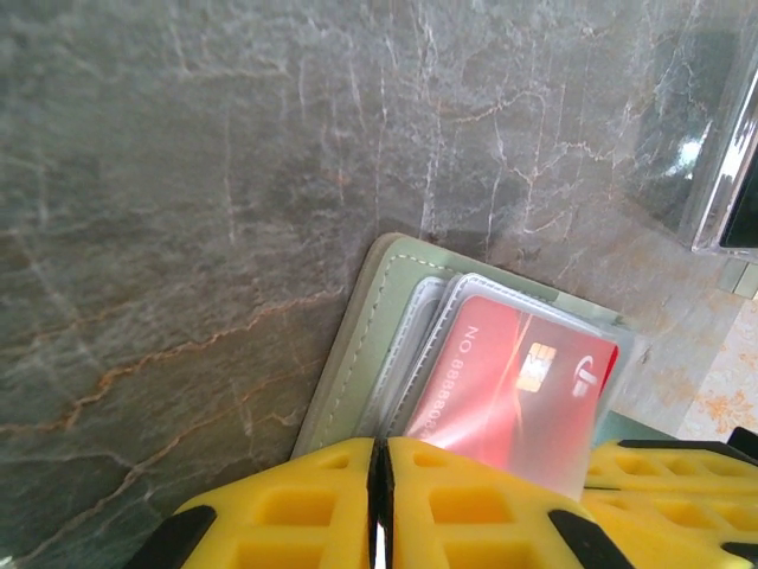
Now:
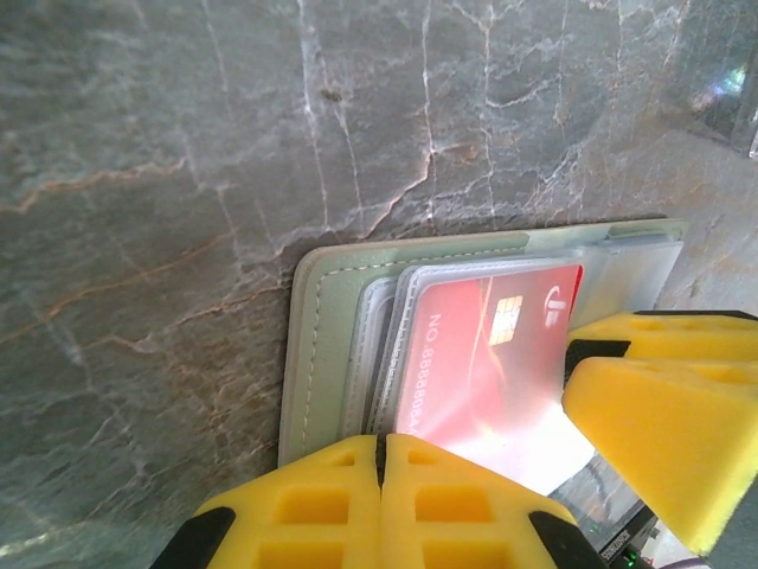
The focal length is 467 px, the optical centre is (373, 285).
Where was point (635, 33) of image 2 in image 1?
[621, 173]
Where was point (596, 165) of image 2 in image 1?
[587, 267]
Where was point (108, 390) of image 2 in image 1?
[259, 455]
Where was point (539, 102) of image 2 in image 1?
[556, 226]
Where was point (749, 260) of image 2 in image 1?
[687, 330]
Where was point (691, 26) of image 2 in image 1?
[657, 164]
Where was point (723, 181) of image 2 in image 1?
[672, 270]
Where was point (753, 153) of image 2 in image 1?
[695, 248]
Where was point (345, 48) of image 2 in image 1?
[447, 204]
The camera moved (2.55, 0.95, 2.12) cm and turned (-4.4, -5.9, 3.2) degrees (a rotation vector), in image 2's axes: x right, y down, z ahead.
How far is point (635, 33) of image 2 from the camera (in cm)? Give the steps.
In image 1: (621, 173)
Lens distortion: small
With the camera's turn undone = (621, 173) rotated by (4.4, 5.9, -3.2) degrees = (685, 109)
Disparity in y = 109 - 33 = 76 px
Pixels from centre = 109 - 285 = -176 px
Depth = (focal length * move down - pixels from centre * move ahead) / disparity = (467 * 0.95 - (-176) * 2.12) / 76 = (443.65 - (-373.12)) / 76 = 816.77 / 76 = 10.7 cm
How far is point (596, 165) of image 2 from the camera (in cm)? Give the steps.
In image 1: (587, 267)
Lens distortion: small
With the camera's turn undone = (587, 267) rotated by (4.4, 5.9, -3.2) degrees = (648, 215)
Disparity in x = 648 - 596 = 52 px
Pixels from centre = 648 - 373 = 275 px
Depth = (focal length * move right - pixels from centre * move ahead) / disparity = (467 * 2.55 - 275 * 2.12) / 52 = (1190.85 - 583) / 52 = 607.85 / 52 = 11.7 cm
